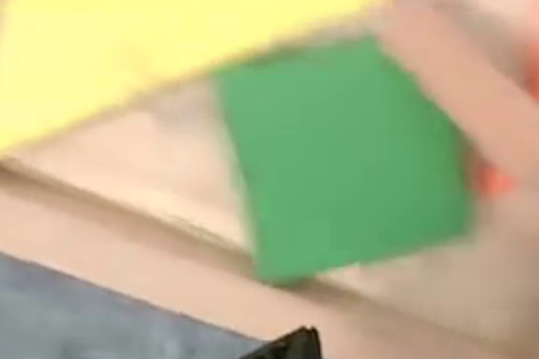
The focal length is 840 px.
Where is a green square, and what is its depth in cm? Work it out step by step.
Location: (352, 172)
Endpoints: (241, 176), (457, 131)
Apparent size = √((457 − 241)² + (176 − 131)²) = 221 px
Physical size ≈ 3.5 cm
Distance from the camera = focal length × physical size / apparent size = 840 × 3.5 / 221 = 13.3 cm
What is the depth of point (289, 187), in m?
0.133
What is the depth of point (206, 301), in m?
0.146
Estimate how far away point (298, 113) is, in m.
0.129
